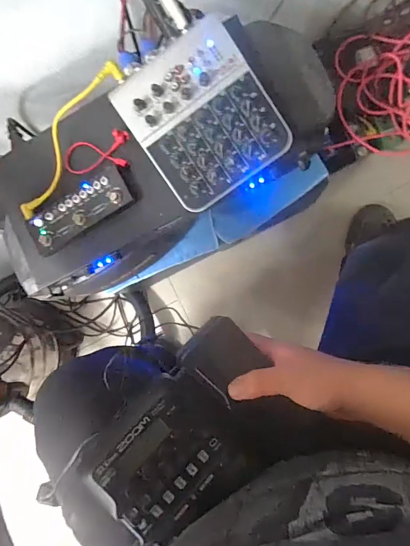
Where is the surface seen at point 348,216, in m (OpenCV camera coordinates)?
(0.358, -0.140, 0.880)

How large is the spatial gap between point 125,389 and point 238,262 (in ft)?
1.80

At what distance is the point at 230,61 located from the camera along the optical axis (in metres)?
0.43

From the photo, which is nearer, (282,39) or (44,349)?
(282,39)

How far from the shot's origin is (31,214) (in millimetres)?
524

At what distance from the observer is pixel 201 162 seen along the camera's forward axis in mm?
452

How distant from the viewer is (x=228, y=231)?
2.414 ft

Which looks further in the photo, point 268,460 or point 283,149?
point 283,149

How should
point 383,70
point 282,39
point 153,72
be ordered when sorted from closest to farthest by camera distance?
point 153,72 < point 282,39 < point 383,70

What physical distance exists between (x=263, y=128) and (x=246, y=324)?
21.79 inches

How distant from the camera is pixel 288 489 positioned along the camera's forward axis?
307 mm

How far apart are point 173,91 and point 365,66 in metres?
0.60

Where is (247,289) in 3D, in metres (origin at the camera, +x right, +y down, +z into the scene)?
(0.108, 0.043, 0.901)

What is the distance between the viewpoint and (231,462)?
357 millimetres

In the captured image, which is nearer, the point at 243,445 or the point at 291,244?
the point at 243,445

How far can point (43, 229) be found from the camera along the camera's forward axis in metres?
0.51

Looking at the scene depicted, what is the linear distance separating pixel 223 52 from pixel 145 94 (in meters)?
0.11

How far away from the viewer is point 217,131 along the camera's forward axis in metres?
0.45

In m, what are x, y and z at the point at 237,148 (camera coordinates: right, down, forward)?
(0.041, -0.158, 0.447)

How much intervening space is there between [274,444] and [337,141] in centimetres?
71.7

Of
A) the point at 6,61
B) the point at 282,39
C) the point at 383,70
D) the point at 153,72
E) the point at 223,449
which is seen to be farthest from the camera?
the point at 383,70

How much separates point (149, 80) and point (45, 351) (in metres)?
0.71

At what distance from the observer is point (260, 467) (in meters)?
0.36
